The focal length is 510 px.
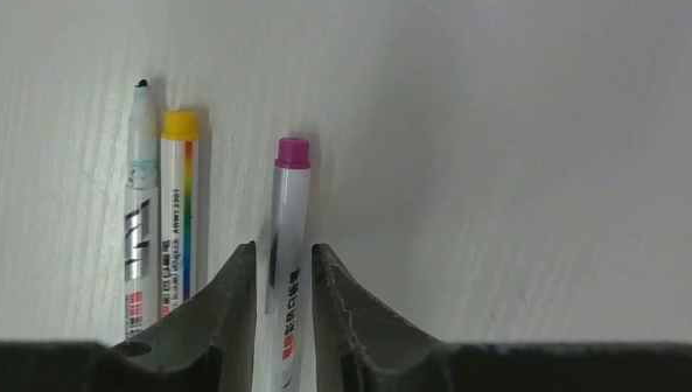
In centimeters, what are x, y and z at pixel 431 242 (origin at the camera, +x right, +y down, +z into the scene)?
(2.5, 1.4, 15.7)

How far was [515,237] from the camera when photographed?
15.7 centimetres

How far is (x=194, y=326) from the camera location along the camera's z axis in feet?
0.273

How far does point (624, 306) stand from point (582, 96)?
0.067 metres

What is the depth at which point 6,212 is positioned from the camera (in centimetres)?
15.0

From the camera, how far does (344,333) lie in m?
0.084

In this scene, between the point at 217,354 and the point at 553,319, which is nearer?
the point at 217,354

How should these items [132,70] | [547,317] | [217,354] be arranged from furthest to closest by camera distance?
[547,317] → [132,70] → [217,354]

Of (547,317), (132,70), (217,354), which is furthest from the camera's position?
(547,317)

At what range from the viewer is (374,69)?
0.472 feet

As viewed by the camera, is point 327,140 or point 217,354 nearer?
point 217,354

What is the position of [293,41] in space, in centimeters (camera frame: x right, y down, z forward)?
(-1.5, -4.3, 14.1)

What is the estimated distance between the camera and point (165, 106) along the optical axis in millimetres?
144

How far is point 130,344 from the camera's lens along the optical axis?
0.073 m

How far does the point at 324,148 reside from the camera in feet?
0.488

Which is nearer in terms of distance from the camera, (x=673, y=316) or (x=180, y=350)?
(x=180, y=350)

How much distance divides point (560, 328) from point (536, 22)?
9.3 centimetres

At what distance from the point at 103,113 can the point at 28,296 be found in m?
0.069

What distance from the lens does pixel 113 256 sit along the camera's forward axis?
0.508 feet

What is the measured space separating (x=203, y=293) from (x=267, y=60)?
72 millimetres

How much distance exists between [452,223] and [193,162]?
79 millimetres

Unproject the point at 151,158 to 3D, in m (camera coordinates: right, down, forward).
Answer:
(-0.059, -0.011, 0.147)

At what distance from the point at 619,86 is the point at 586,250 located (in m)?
0.048
